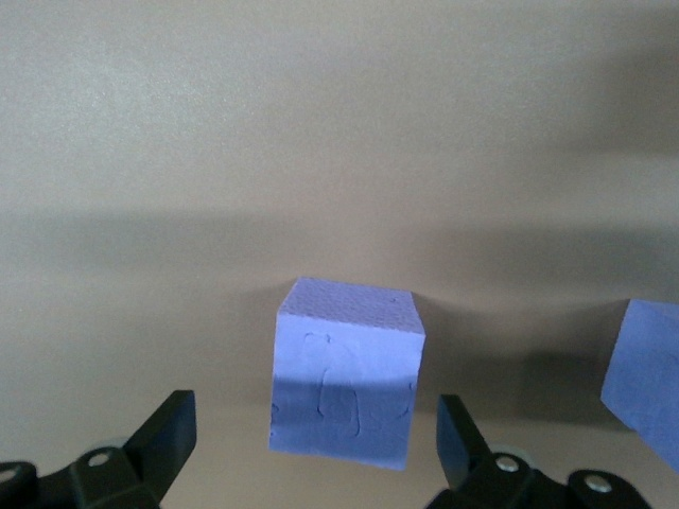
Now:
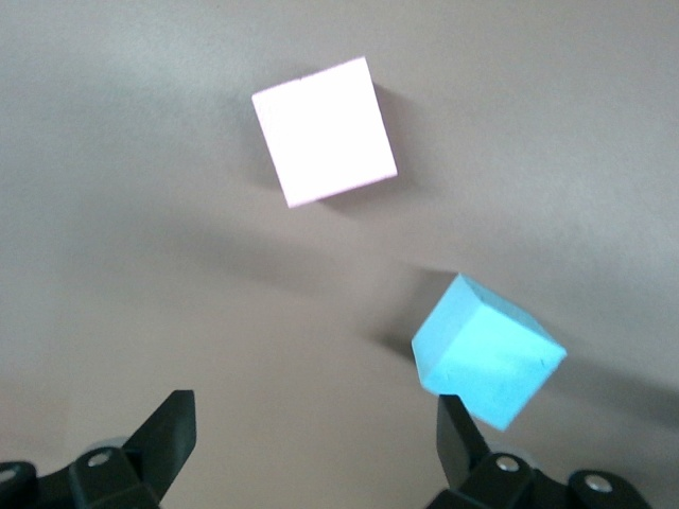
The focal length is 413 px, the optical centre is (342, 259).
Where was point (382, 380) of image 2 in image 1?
[195, 27]
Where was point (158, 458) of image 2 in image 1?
on the gripper
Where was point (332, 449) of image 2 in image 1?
[171, 179]
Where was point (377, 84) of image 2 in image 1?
out of view
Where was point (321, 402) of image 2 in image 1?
[126, 102]
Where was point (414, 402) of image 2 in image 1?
[256, 49]
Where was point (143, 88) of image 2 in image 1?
out of view
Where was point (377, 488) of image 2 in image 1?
[260, 225]
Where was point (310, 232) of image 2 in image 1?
out of view
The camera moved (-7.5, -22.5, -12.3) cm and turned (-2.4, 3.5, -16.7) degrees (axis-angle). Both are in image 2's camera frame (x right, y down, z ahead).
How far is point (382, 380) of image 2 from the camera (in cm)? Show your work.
Same point in image 1: (195, 27)
Lens distortion: small
Corrected for the turn = (195, 27) rotated by (2.4, -3.5, 16.7) degrees = (242, -39)
Parallax in y = -39 - 380 = -419 px
Pixels from centre = -39 - 259 = -298 px
Depth = (focal length × move down - pixels from centre × move ahead) / parallax = (413 × (-22.5) - (-298) × (-12.3)) / (-419) = (-9292.5 - 3665.4) / (-419) = -12957.9 / (-419) = 30.9 cm
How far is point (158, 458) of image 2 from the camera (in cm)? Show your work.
Same point in image 1: it moves with the camera, so can't triangulate
Depth ≈ 12.1 cm
